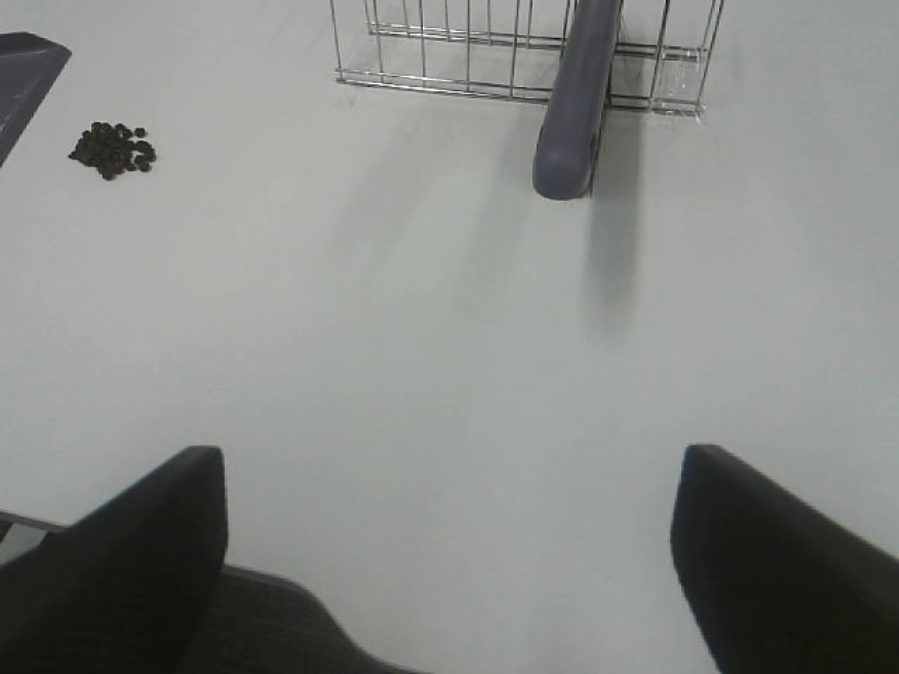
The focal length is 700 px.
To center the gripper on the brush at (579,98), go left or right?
right
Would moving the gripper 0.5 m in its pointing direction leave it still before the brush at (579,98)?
No
